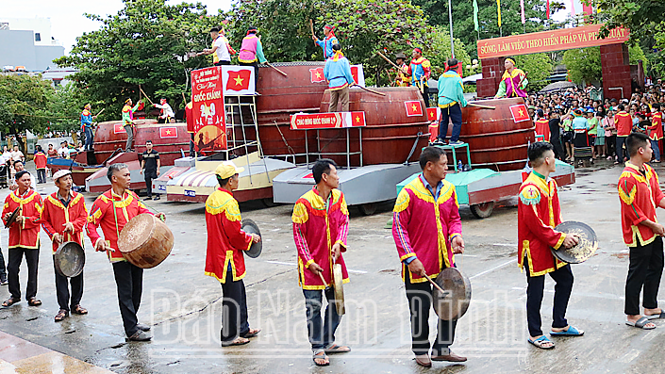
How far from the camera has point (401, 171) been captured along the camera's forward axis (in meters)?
14.4

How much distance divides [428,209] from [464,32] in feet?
172

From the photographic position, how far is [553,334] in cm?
614

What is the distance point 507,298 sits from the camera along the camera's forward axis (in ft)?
24.5

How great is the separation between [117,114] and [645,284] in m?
31.4

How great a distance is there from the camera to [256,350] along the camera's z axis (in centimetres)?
652

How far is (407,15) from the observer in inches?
1077

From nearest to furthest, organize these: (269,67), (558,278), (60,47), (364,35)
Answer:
(558,278) < (269,67) < (364,35) < (60,47)

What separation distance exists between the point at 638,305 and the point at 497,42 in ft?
84.9

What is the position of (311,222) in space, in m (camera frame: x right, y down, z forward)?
(-0.17, 0.29, 5.96)

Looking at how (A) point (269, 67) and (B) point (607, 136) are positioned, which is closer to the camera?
(A) point (269, 67)

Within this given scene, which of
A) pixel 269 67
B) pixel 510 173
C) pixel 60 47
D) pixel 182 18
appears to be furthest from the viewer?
pixel 60 47

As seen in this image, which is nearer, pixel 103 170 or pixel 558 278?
pixel 558 278

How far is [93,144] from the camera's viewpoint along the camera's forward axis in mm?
22847

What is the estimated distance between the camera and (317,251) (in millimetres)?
5985

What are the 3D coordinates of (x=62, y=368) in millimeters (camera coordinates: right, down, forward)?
(-2375, 1601, 6459)

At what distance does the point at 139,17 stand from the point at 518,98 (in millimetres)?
23775

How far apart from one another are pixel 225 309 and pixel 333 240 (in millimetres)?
1380

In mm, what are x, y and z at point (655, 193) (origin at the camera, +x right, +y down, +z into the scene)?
(2773, 56, 6216)

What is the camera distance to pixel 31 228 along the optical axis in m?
8.82

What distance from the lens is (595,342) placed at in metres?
5.93

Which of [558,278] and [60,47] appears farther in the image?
[60,47]

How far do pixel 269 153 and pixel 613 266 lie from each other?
9834 mm
